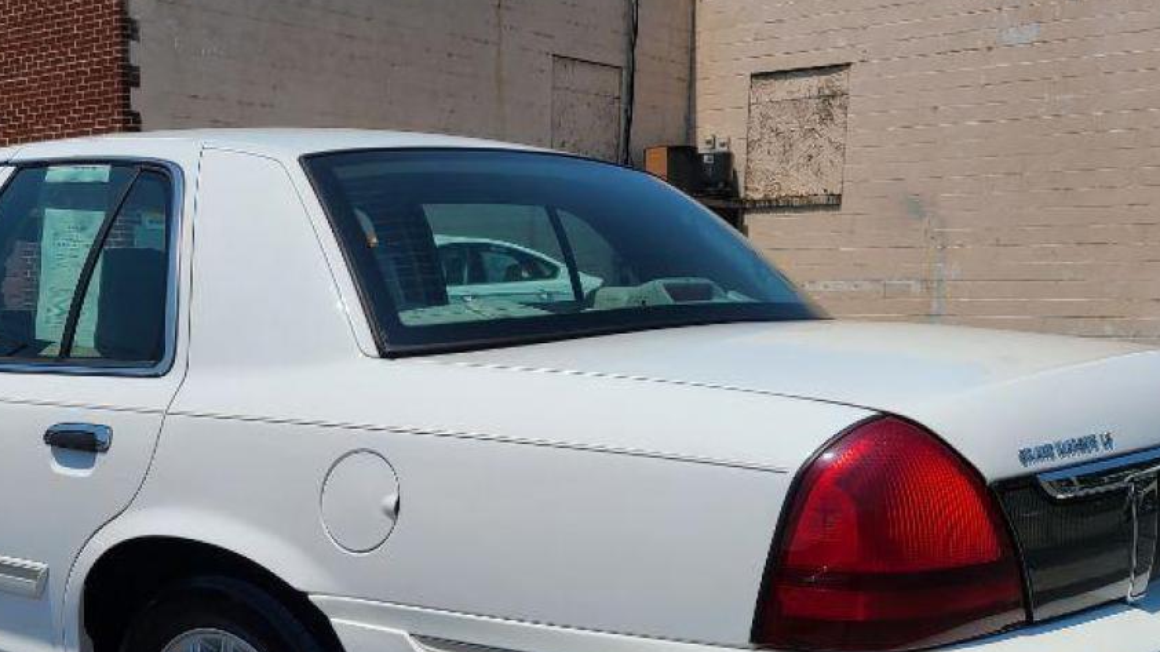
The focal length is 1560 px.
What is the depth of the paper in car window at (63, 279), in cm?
359.6
